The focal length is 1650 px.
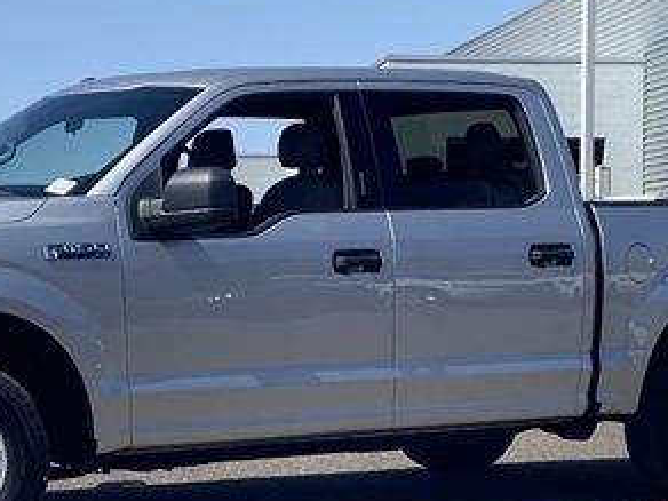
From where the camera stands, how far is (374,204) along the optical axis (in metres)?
7.66

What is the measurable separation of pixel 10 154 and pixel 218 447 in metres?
1.69

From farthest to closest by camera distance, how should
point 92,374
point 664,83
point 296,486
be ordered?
point 664,83 → point 296,486 → point 92,374

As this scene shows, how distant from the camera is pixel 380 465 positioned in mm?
10273

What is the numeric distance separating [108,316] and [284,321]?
829 mm

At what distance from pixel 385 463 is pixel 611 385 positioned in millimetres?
2509

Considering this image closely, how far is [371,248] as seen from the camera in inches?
296

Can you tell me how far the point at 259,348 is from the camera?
724 cm

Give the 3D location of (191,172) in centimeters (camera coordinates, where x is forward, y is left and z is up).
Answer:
(695, 60, 33)

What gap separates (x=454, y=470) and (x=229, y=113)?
3.09 m

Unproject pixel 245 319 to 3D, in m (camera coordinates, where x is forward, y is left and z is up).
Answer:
(7.18, 0.38, -0.30)

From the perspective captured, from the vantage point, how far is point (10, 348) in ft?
22.9

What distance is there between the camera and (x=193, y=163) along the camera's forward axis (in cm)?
754

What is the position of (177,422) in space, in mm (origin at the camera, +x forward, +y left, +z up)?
(7061, 674, -738)

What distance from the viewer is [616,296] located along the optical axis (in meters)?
8.18

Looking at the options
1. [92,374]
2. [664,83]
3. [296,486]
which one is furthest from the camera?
[664,83]

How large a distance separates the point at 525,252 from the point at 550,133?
2.57ft

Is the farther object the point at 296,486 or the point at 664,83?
the point at 664,83

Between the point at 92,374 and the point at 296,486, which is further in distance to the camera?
the point at 296,486

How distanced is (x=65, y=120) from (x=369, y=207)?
148 centimetres

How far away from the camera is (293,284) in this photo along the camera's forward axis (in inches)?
288

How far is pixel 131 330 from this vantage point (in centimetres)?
694
